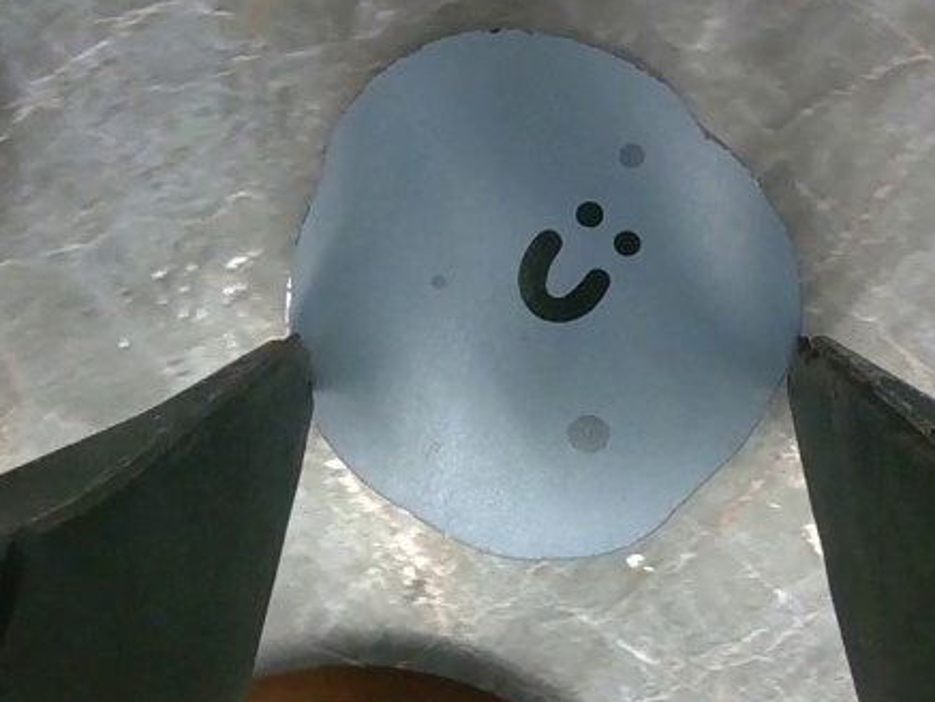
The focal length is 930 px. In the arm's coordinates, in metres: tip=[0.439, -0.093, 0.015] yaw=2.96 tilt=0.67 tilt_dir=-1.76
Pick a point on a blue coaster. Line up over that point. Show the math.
Blue coaster: at (544, 281)
Spot straight below the gripper: (546, 353)
Gap right in the image ≈ -0.001 m
Gap up in the image ≈ 0.012 m
Image right, in the arm's axes = (cos(yaw), sin(yaw)) = (cos(2.96), sin(2.96)) = (-0.984, 0.181)
Image up, in the arm's axes = (-sin(yaw), cos(yaw)) = (-0.181, -0.984)
Move = gap right * image right + gap up * image up = -0.001 * (-0.984, 0.181) + 0.012 * (-0.181, -0.984) = (-0.001, -0.012) m
New position = tip + move = (0.439, -0.093) + (-0.001, -0.012) = (0.438, -0.105) m
Length of the move = sqrt((-0.001)^2 + (-0.012)^2) = 0.012 m
Lined up already (within 0.02 m)? 0.012 < 0.02, so yes
